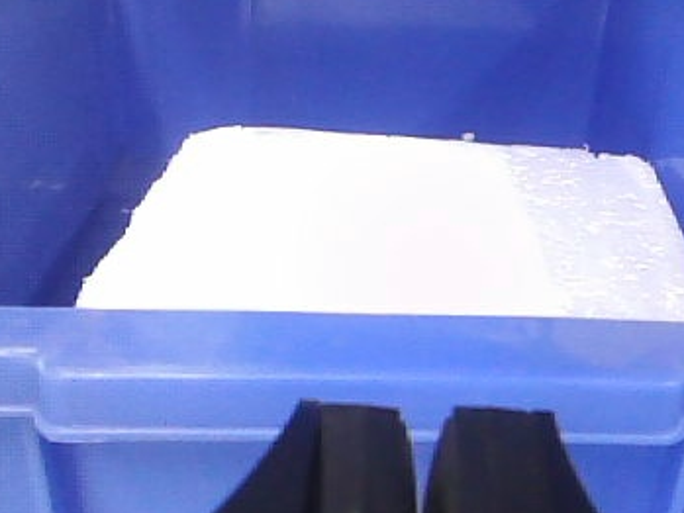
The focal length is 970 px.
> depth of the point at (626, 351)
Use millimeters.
185 mm.
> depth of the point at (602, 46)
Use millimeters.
620 mm.
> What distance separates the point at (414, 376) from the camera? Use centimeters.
17.4 cm.
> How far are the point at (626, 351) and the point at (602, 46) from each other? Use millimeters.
476 mm.
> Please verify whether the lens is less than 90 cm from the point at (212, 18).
Yes.
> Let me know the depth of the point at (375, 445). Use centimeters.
10.9 cm.
